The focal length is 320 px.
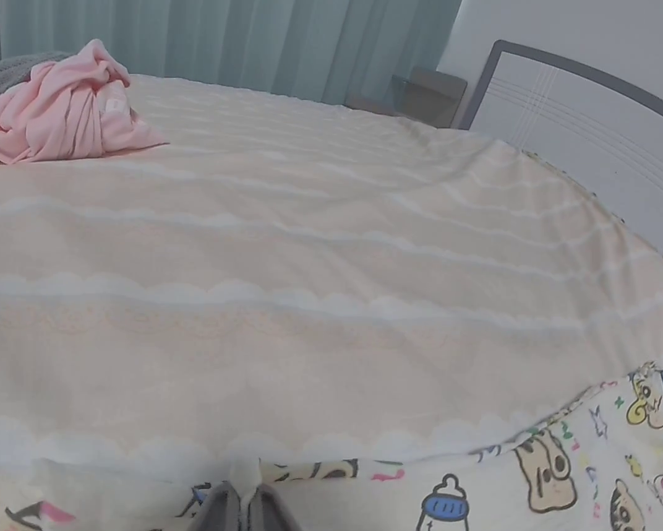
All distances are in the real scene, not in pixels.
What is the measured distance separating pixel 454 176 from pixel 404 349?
17.48 inches

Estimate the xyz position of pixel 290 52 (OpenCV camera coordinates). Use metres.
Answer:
(-0.110, -0.809, 1.124)

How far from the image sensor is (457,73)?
4.181 feet

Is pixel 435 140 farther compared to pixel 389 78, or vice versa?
pixel 389 78

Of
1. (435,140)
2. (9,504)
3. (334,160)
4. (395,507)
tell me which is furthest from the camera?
(435,140)

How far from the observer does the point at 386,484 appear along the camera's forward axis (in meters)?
0.093

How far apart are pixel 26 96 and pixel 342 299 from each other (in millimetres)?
301

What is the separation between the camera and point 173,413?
89mm

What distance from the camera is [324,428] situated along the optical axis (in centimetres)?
10.8

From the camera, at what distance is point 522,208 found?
1.766 feet

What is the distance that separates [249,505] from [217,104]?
2.085ft

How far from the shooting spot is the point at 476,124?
119.3 cm

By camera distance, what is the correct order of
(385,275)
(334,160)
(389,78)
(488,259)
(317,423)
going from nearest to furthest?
(317,423)
(385,275)
(488,259)
(334,160)
(389,78)

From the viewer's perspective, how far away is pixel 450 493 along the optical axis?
0.321 feet

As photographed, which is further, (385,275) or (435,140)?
(435,140)

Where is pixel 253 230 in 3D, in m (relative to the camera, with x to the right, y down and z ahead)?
(-0.049, -0.023, 0.202)

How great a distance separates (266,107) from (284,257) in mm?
570

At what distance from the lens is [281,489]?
79 mm

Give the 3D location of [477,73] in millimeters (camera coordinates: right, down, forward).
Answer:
(601, -753, 1192)

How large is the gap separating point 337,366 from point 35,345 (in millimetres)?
125

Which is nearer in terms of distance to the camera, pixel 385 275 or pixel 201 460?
pixel 201 460

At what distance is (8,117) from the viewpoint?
0.170 m

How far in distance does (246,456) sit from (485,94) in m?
1.430
